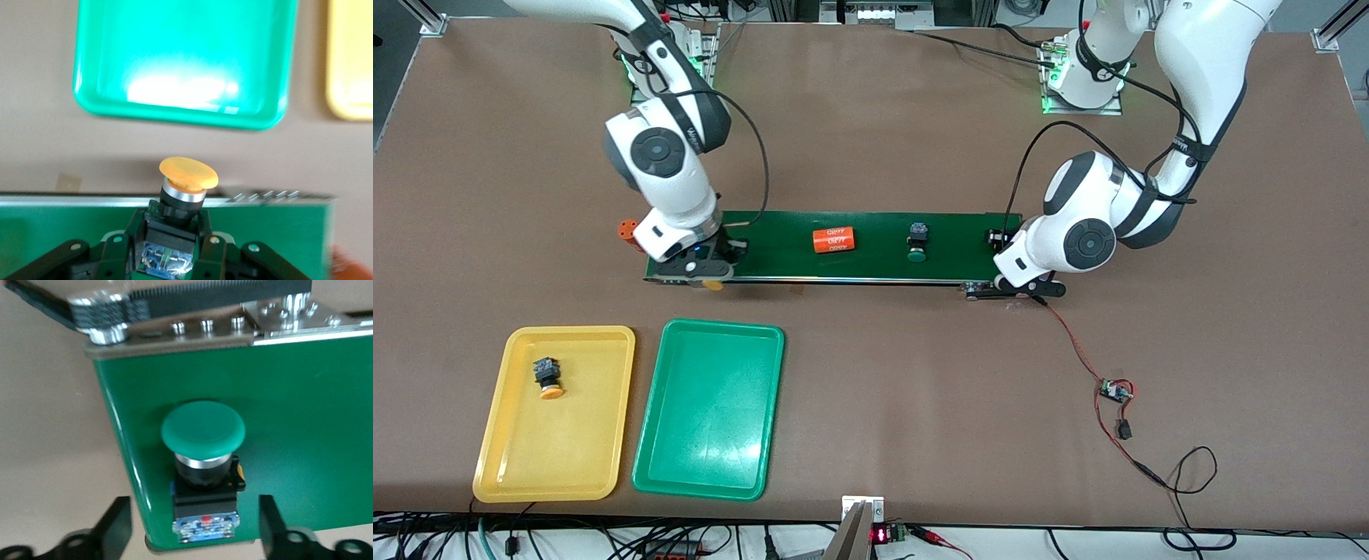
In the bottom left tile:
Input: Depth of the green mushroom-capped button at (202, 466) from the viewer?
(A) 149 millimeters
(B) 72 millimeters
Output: A
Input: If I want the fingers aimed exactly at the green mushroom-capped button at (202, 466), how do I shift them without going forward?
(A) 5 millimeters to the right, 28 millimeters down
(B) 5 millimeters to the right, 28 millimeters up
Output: B
